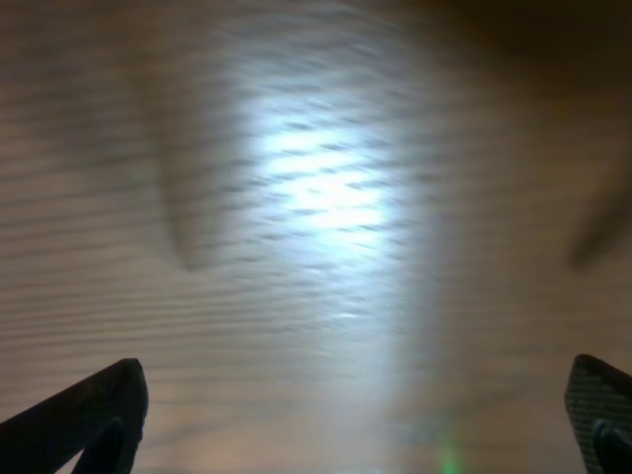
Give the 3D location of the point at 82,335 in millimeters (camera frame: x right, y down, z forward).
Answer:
(-70, 30, 136)

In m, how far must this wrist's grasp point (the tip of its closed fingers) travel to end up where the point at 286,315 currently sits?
0.034

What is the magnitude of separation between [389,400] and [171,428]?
3.47 inches

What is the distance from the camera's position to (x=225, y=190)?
0.313 feet

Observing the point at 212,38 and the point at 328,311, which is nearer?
the point at 212,38

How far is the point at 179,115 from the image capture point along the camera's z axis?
8.5 cm

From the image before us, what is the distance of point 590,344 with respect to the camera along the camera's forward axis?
0.120 metres

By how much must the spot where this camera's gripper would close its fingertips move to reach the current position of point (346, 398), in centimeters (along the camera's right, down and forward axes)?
(0.3, 2.2, 5.5)

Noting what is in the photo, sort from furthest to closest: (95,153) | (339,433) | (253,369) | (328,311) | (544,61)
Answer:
(339,433) → (253,369) → (328,311) → (95,153) → (544,61)

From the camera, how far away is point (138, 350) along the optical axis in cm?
13.9

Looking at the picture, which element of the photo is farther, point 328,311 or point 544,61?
point 328,311

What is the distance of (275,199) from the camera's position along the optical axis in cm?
9.6

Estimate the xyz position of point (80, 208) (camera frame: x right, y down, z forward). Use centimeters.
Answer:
(-5.4, -0.7, 10.2)

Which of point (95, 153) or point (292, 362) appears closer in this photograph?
point (95, 153)

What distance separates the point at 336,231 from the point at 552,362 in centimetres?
8.4

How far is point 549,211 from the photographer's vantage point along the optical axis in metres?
0.091

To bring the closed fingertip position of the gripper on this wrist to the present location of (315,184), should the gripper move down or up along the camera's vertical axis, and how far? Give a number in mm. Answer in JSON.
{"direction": "up", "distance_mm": 46}

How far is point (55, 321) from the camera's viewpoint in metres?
0.132

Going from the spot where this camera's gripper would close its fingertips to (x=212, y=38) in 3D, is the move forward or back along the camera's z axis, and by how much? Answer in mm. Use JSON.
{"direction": "back", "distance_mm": 20}

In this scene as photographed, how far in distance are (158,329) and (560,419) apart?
0.143 meters

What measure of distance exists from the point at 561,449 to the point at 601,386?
114 millimetres

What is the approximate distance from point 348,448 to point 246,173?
0.135m

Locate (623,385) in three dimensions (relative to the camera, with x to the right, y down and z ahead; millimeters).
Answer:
(56, 27, 73)

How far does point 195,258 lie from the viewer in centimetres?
11.0

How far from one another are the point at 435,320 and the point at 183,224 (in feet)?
0.234

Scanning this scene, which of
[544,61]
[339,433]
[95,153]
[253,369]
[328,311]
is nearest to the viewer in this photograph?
[544,61]

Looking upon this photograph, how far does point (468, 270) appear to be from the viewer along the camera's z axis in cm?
10.5
